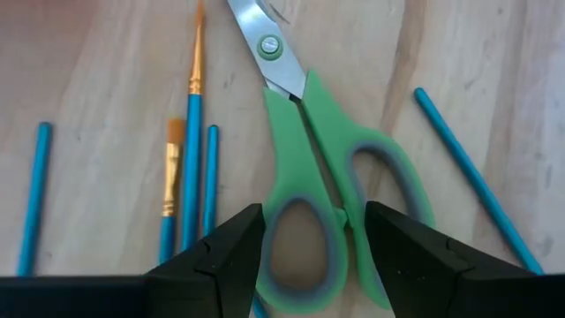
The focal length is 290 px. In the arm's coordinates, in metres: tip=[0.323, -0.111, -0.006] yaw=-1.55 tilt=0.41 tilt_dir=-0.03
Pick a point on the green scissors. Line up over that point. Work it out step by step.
Green scissors: pixel (327, 203)
Spot straight below the gripper: (311, 211)
Gap right in the image: about 0.006 m
Gap up in the image: about 0.004 m
Image right, in the arm's axes = (cos(yaw), sin(yaw)) = (cos(-1.55), sin(-1.55)) = (0.021, -1.000)
Image up, in the arm's axes = (-sin(yaw), cos(yaw)) = (1.000, 0.021)
Move = gap right * image right + gap up * image up = 0.006 * (0.021, -1.000) + 0.004 * (1.000, 0.021) = (0.004, -0.006) m
New position = tip + move = (0.323, -0.111) + (0.004, -0.006) = (0.327, -0.117) m
Distance to move = sqrt(0.004^2 + (-0.006)^2) = 0.007 m
Lined up before moving (within 0.02 m)? 0.007 < 0.02, so yes
